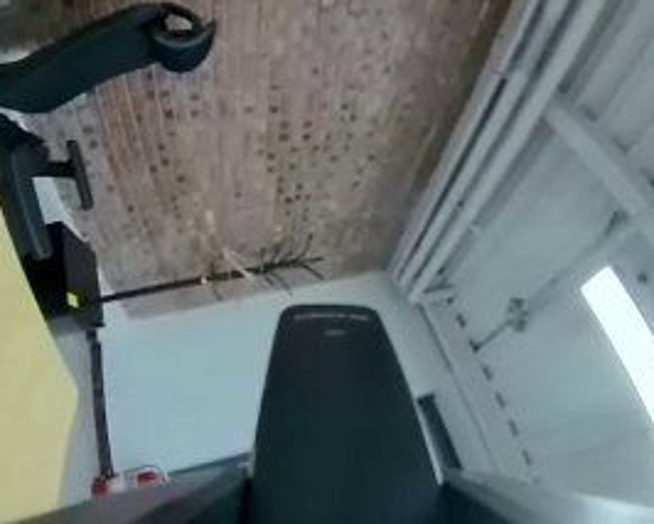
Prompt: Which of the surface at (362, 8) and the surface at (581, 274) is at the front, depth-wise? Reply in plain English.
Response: The surface at (362, 8) sits closer.

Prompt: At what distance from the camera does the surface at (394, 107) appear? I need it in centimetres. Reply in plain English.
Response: Maybe 183 centimeters.

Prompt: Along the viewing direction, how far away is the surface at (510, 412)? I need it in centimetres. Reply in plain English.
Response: About 241 centimeters.

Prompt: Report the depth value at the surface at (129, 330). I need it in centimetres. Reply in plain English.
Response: 261 centimeters.

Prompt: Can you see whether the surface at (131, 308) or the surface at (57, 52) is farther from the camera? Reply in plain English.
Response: That would be the surface at (131, 308).

